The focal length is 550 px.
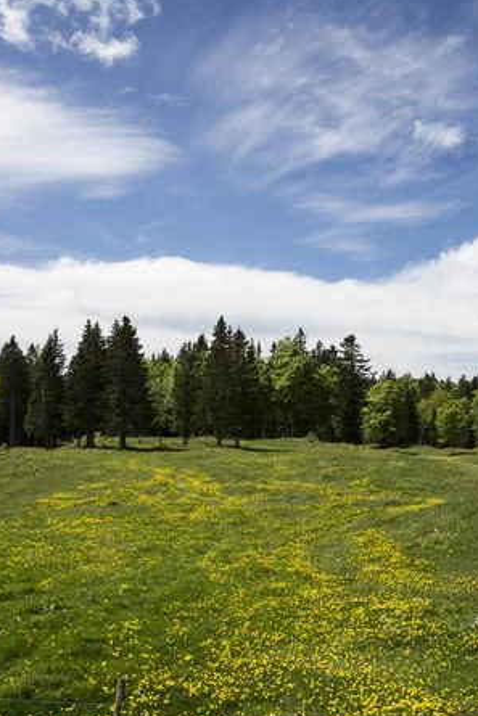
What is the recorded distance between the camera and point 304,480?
57.7m

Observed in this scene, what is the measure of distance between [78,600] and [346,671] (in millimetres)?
13047

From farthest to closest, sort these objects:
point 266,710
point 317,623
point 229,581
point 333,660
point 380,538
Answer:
1. point 380,538
2. point 229,581
3. point 317,623
4. point 333,660
5. point 266,710

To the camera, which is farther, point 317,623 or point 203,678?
point 317,623

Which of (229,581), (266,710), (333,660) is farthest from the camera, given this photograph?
(229,581)

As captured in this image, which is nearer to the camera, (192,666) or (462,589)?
(192,666)

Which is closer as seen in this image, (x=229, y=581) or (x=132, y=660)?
(x=132, y=660)

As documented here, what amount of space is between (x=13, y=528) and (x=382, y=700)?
32.8 metres

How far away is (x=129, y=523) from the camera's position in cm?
4207

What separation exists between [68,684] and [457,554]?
22.5 meters

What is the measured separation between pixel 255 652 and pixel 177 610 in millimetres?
5359

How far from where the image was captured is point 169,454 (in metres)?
78.0

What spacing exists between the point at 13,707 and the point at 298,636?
10566 millimetres

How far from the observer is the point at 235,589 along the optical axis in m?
27.1

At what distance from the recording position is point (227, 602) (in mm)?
25227

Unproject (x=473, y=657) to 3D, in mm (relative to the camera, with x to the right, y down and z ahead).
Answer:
(8070, 10343, 18040)

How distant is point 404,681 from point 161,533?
82.0 feet

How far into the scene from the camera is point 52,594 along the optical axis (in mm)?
25809

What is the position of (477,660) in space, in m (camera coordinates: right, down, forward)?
(8.07, 10.31, 17.78)

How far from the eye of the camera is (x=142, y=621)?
22.7 m

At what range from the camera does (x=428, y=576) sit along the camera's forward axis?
27.9m

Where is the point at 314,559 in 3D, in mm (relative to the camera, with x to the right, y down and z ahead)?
(4611, 12381, 32689)

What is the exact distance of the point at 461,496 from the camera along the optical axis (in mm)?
47831
